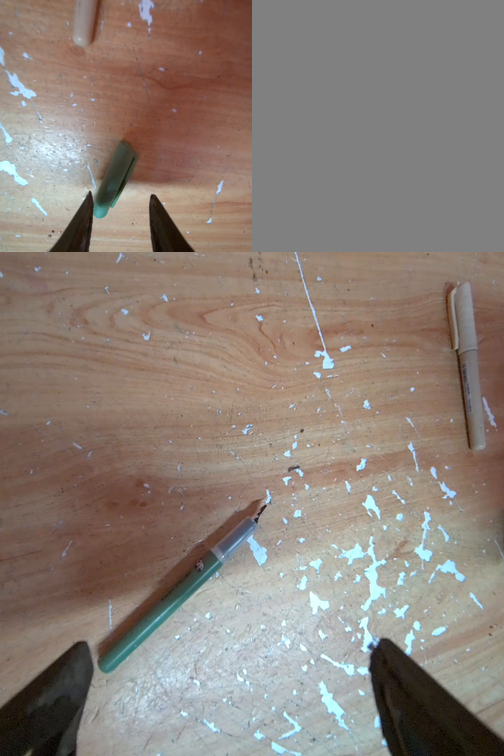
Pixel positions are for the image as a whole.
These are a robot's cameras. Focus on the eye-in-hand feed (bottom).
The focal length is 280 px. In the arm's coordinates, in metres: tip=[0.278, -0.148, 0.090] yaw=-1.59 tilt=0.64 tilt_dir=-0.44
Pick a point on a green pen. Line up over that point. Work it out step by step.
Green pen: pixel (181, 588)
Spot straight below the gripper: (188, 603)
Offset right in the picture ~ -0.004 m
Offset up in the picture ~ 0.009 m
Picture right, in the arm's axes = (cos(yaw), sin(yaw)) = (cos(-1.59), sin(-1.59)) = (-0.019, -1.000)
Picture up, in the arm's axes = (-sin(yaw), cos(yaw)) = (1.000, -0.019)
Move = offset right * picture right + offset up * picture up = -0.004 * (-0.019, -1.000) + 0.009 * (1.000, -0.019) = (0.009, 0.004) m
Goal = tip + move = (0.278, -0.148) + (0.009, 0.004) = (0.287, -0.144) m
Length of the move = sqrt(0.009**2 + 0.004**2) = 0.010 m
Lined up already (within 0.02 m)? 0.010 < 0.02, so yes
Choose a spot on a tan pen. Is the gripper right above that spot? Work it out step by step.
Tan pen: pixel (466, 366)
Spot straight below the gripper: (188, 603)
Offset right in the picture ~ 0.240 m
Offset up in the picture ~ 0.171 m
Picture right, in the arm's axes = (cos(yaw), sin(yaw)) = (cos(-1.59), sin(-1.59)) = (-0.019, -1.000)
Picture up, in the arm's axes = (-sin(yaw), cos(yaw)) = (1.000, -0.019)
Move = offset right * picture right + offset up * picture up = 0.240 * (-0.019, -1.000) + 0.171 * (1.000, -0.019) = (0.166, -0.243) m
Goal = tip + move = (0.278, -0.148) + (0.166, -0.243) = (0.444, -0.391) m
Length of the move = sqrt(0.166**2 + (-0.243)**2) = 0.294 m
Lined up (within 0.02 m)? 0.294 >= 0.02, so no
